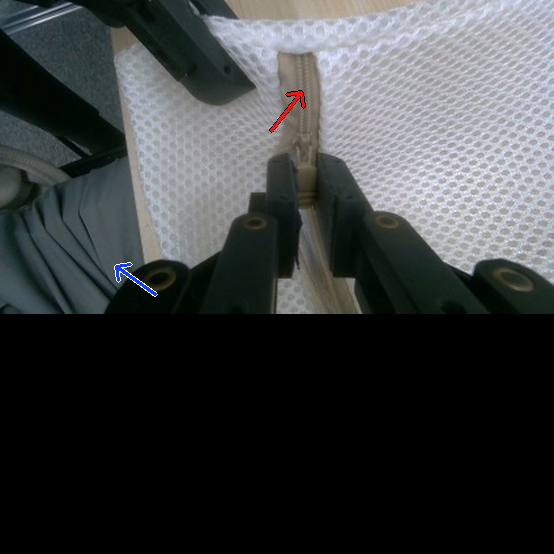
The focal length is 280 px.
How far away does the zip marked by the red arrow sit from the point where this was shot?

0.128 meters

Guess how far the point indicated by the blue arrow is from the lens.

0.195 meters

